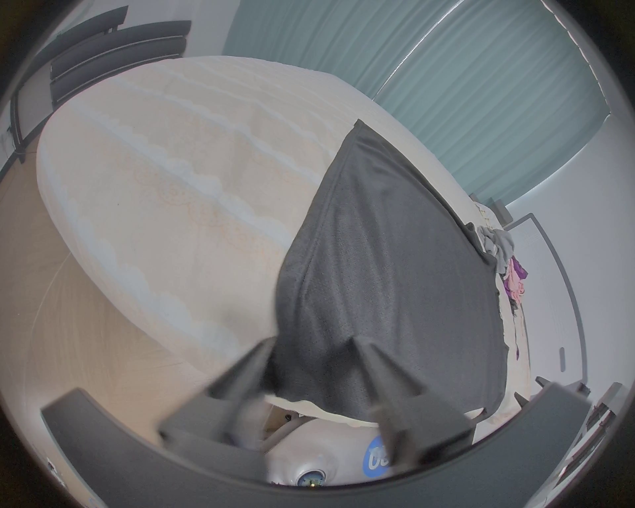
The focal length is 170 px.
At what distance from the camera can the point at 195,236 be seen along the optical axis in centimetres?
8.8

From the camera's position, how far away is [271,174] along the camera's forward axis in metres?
0.136

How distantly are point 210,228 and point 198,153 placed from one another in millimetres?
71

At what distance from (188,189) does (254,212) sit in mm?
49

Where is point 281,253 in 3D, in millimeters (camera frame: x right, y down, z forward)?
(-23, 0, 112)

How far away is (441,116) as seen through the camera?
986 mm

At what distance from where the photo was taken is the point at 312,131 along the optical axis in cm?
20.5

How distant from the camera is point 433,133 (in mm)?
1123

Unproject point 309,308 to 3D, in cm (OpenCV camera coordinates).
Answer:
(-0.5, 3.3, 10.2)

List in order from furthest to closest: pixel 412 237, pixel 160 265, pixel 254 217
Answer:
pixel 412 237, pixel 254 217, pixel 160 265

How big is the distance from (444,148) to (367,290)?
179.9cm

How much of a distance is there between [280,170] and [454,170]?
1.901 metres

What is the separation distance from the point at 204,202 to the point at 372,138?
32.1 centimetres

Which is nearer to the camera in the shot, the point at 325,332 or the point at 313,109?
the point at 325,332

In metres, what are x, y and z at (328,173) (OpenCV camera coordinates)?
(0.012, -0.087, 0.174)

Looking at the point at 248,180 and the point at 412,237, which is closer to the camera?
the point at 248,180

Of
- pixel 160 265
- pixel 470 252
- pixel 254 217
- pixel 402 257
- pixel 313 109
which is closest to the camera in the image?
pixel 160 265

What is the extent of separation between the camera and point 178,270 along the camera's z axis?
7.8cm

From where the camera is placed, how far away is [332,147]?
21.0cm

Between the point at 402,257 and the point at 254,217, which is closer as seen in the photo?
the point at 254,217

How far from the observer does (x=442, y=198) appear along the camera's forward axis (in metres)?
0.348

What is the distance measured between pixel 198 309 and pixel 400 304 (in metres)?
0.157

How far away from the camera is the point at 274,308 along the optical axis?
0.315ft
